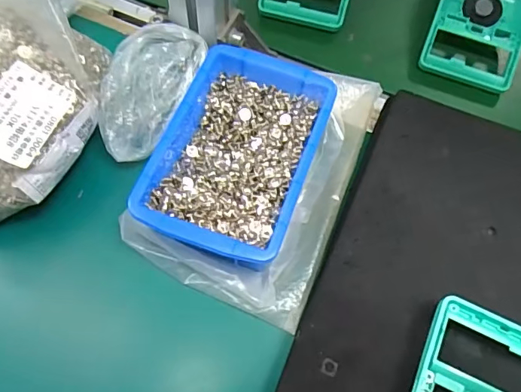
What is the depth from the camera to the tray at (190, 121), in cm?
31.9
